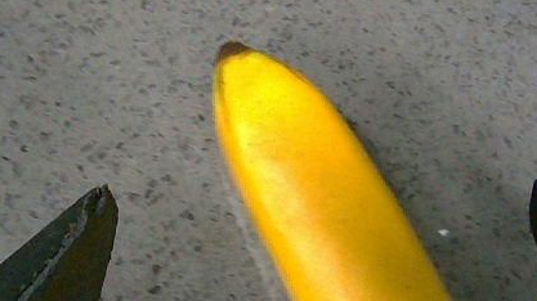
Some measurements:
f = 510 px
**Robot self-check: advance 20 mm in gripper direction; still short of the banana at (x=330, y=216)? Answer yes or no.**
no

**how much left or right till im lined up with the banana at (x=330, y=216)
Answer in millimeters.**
right 6

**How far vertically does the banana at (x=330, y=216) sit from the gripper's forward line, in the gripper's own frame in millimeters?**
down 14

